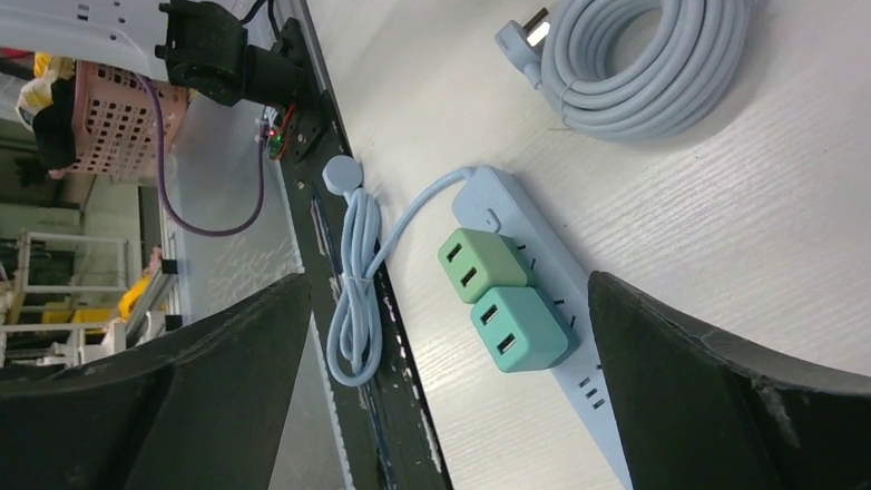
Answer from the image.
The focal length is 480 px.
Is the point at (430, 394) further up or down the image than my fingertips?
down
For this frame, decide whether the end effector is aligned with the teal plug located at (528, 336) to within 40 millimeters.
no
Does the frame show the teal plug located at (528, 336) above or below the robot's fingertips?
below
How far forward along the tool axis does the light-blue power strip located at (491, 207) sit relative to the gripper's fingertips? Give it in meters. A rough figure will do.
0.13
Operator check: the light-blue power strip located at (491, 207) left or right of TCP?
right
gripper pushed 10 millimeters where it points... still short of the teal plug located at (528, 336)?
yes
